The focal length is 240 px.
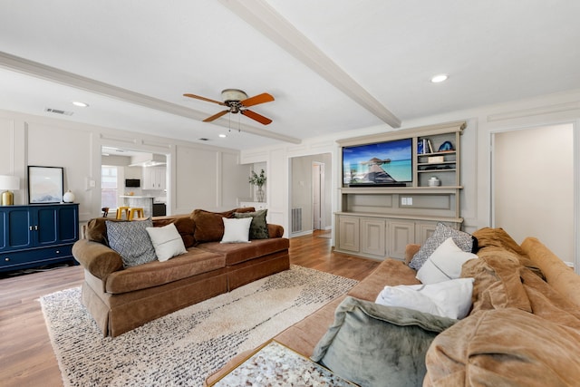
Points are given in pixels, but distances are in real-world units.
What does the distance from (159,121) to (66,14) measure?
2.65m

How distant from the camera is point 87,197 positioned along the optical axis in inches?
175

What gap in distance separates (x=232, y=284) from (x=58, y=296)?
6.36 feet

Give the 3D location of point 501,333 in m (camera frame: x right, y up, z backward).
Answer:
(0.46, -0.31, -0.53)

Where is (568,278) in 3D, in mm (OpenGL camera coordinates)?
(1375, -420, -1189)

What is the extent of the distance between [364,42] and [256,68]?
1.04m

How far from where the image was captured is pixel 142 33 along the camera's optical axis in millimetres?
1894

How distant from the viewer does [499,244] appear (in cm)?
196

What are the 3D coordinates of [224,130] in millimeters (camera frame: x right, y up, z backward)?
(-1311, 1266, -4809)

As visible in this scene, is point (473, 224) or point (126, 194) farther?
point (126, 194)

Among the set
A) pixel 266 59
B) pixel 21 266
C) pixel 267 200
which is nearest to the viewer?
pixel 266 59

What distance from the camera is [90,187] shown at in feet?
14.6

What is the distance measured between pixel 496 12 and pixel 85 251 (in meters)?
3.81

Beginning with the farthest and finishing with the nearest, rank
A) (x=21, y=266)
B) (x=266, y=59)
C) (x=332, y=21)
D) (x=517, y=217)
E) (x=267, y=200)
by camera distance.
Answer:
(x=267, y=200)
(x=517, y=217)
(x=21, y=266)
(x=266, y=59)
(x=332, y=21)

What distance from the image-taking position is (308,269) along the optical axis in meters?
3.75

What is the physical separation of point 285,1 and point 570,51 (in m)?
2.58

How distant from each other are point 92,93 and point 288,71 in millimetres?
2439

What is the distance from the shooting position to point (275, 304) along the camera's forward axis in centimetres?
257

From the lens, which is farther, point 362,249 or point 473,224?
point 362,249

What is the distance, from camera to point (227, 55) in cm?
219

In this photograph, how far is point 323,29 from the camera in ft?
6.11

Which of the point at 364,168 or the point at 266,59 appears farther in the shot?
the point at 364,168

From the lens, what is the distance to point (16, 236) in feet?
11.6
